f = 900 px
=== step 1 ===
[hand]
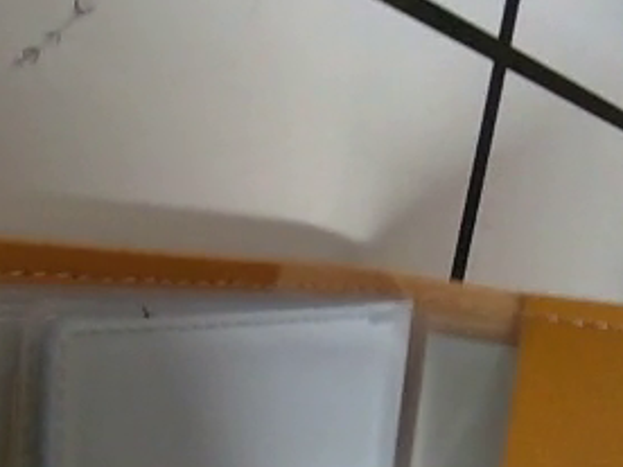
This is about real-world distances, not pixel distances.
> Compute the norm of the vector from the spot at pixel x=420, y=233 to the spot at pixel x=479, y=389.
28mm
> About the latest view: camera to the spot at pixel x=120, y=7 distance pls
106mm
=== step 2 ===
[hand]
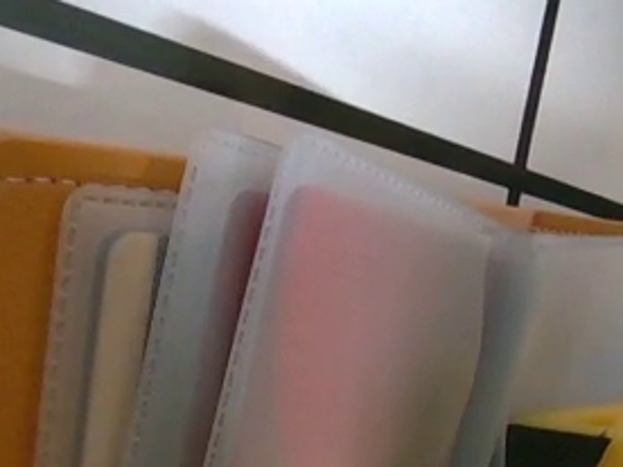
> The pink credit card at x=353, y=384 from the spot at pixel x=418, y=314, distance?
15mm
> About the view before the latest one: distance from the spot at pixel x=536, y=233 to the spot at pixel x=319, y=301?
66mm
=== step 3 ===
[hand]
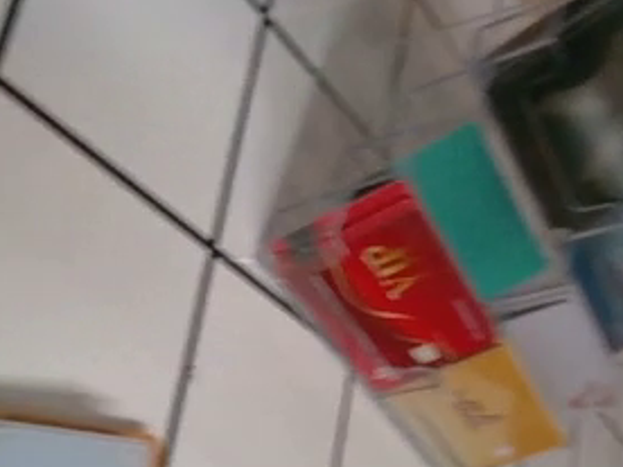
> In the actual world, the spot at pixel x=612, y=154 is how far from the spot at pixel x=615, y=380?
117mm
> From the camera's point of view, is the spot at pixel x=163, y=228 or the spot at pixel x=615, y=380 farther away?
The spot at pixel x=615, y=380
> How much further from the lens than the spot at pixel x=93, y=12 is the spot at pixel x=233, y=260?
44mm
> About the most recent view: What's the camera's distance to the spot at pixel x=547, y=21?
331mm
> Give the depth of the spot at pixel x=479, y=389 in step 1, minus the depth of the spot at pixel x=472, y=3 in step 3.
-402mm
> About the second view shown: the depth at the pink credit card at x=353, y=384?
106mm
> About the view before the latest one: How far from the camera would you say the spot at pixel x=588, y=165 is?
166mm
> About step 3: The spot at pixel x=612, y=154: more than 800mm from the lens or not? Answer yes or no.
No
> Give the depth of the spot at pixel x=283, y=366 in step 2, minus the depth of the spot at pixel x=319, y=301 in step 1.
-24mm
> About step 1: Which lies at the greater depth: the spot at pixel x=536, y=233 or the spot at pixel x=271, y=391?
The spot at pixel x=536, y=233
